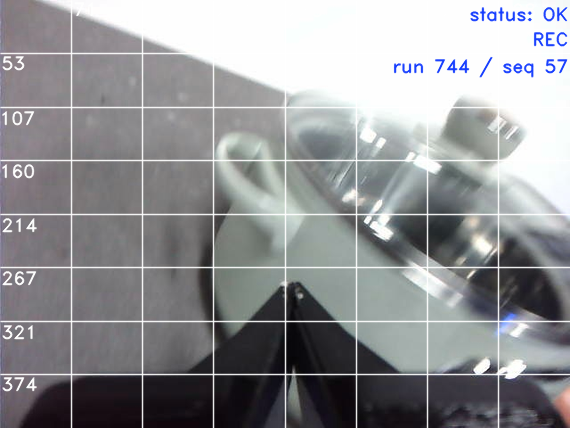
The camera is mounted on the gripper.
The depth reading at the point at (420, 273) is 17.2 cm.
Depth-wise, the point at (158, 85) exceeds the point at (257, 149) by 31.6 cm.
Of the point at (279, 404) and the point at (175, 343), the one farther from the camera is the point at (175, 343).
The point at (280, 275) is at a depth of 21.6 cm.
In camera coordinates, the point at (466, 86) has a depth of 92.0 cm.
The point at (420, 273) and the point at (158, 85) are 49.9 cm apart.
